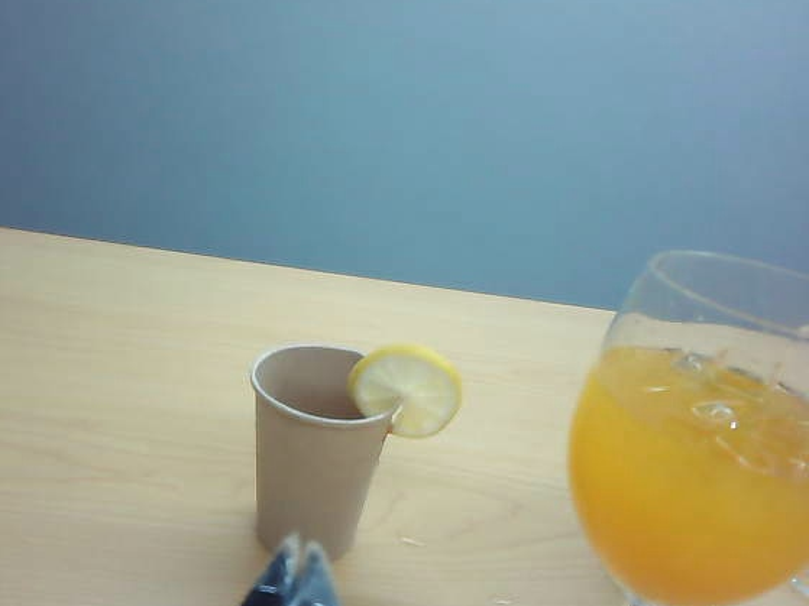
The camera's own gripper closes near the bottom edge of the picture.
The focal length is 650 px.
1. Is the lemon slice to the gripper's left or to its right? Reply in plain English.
Right, that's it.
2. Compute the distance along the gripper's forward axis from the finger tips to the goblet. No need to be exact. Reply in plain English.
Around 6 centimetres forward.
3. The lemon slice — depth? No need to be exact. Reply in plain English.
Estimated at 31 centimetres.
